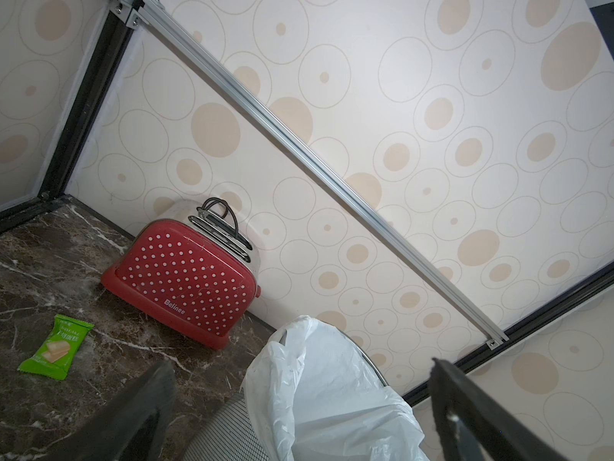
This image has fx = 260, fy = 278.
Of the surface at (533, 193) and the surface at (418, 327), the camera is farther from the surface at (418, 327).
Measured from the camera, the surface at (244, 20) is 470mm away.
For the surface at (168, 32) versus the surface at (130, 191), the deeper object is the surface at (130, 191).
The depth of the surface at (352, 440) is 404mm.
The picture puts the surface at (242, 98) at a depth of 507mm.
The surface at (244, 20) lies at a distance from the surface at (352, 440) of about 699mm.
